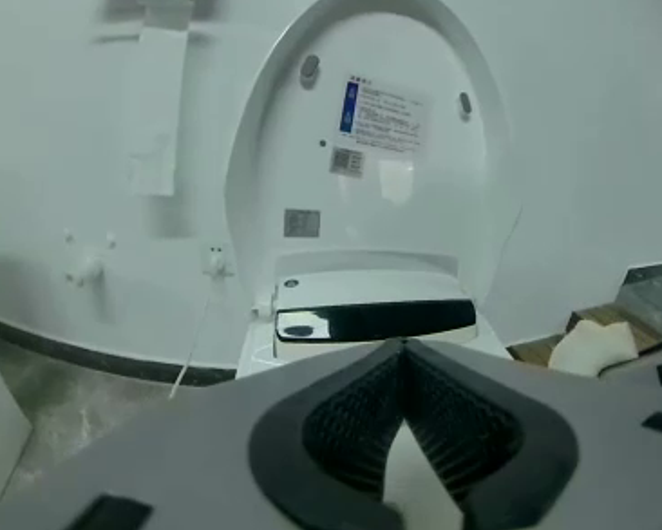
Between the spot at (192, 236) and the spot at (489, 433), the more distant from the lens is the spot at (192, 236).
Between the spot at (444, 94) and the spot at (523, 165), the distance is 16 in.
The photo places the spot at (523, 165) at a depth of 23 in.
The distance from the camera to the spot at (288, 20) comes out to 17 in.
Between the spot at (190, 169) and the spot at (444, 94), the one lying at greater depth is the spot at (190, 169).
